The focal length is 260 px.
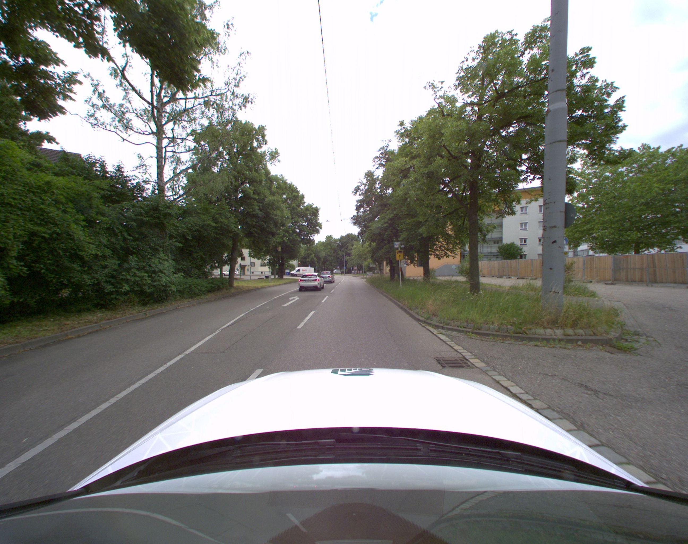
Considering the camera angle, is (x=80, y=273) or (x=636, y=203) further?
(x=636, y=203)

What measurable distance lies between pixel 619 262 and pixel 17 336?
3064cm

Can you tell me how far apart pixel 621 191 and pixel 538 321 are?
3097 cm

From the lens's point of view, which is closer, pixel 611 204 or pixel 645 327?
pixel 645 327

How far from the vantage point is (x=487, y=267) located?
36.0 meters

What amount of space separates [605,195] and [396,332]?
109 ft

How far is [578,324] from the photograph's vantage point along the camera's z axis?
211 inches

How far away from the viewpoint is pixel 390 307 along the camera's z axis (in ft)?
35.9

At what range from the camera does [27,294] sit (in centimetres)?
679

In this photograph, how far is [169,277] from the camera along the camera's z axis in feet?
37.4

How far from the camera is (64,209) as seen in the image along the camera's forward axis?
690 centimetres

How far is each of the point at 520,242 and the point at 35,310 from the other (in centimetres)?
5436

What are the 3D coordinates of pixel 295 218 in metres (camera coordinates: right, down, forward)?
(-7.57, -7.19, 36.31)

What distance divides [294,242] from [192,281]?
2371 cm

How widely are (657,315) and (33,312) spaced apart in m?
18.2

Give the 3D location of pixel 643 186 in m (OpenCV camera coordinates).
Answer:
(27.33, -7.69, 23.92)

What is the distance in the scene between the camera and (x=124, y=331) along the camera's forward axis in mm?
7132

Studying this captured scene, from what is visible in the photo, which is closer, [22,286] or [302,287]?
[22,286]

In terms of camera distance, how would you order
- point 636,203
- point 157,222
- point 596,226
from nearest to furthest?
point 157,222
point 636,203
point 596,226

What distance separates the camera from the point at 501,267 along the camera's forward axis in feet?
108

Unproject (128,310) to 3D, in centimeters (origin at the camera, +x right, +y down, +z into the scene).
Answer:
(-783, 141, 913)

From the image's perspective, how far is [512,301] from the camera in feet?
24.2

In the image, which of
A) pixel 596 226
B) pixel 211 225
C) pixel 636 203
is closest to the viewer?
pixel 211 225
